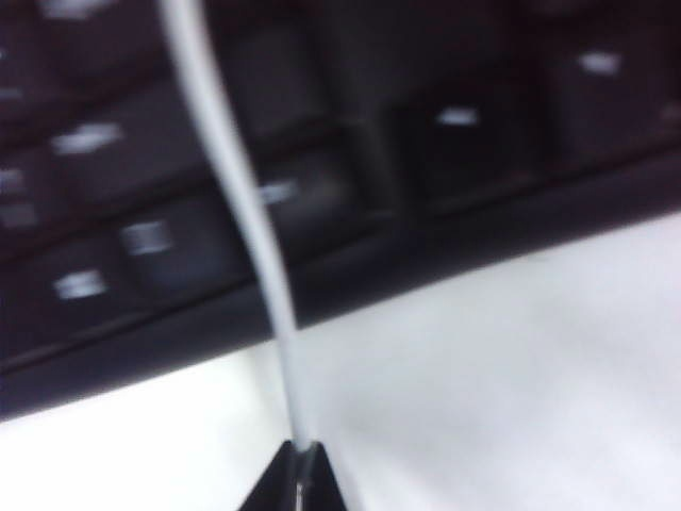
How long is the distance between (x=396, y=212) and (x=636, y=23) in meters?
0.04

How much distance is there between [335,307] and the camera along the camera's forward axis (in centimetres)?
9.3

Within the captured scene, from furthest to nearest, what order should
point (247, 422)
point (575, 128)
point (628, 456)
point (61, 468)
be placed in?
point (61, 468)
point (247, 422)
point (628, 456)
point (575, 128)

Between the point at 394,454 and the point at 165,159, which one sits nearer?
the point at 165,159

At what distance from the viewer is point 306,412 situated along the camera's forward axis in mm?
113

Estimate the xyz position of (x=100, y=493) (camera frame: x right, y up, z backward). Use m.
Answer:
(-0.073, -0.069, -0.142)

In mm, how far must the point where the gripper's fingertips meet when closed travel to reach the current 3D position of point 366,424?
20

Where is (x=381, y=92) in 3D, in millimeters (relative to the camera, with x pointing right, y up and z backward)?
(5, 25, -74)

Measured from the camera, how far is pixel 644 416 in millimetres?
92

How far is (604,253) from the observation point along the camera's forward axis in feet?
0.28

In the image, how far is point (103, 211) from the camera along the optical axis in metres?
0.09

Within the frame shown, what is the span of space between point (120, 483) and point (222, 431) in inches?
1.65

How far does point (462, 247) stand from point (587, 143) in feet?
0.08

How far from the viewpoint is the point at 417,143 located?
0.245 ft

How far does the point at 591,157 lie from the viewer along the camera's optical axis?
7.0cm

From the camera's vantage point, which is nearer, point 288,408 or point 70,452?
point 288,408

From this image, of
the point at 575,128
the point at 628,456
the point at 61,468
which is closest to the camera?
the point at 575,128

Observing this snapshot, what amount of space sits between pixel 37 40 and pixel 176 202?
3.5 centimetres

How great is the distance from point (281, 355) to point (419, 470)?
41 millimetres

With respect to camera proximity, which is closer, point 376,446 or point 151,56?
point 151,56

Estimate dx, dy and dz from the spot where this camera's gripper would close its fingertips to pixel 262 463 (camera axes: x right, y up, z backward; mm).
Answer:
(-13, -14, -27)

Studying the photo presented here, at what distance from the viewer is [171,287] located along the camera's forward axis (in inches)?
3.74

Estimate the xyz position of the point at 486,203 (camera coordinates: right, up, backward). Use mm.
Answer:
(22, 8, -77)

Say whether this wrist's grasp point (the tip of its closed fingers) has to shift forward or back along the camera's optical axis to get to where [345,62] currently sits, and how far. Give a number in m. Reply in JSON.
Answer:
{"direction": "back", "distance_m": 0.021}

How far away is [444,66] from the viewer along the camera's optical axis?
7.1cm

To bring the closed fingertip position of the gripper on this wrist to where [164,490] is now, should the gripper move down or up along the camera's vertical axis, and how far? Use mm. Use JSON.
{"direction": "down", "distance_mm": 27}
